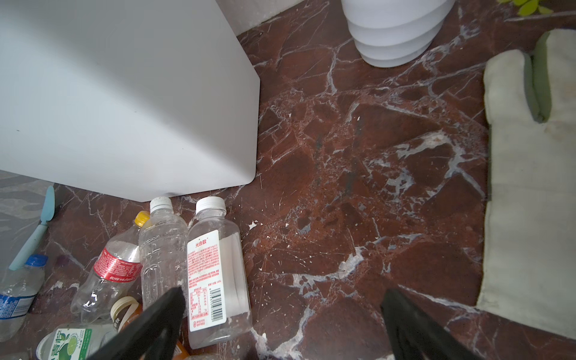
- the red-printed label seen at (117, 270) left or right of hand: Left.
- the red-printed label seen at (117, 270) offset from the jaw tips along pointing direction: 15.1 cm.
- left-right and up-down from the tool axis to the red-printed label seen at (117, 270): 23.6 cm to the left, 15.5 cm down.
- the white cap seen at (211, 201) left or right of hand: Left.
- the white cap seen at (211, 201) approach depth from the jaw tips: 17.5 cm.
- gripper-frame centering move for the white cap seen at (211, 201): 9.2 cm to the left, 6.0 cm down.
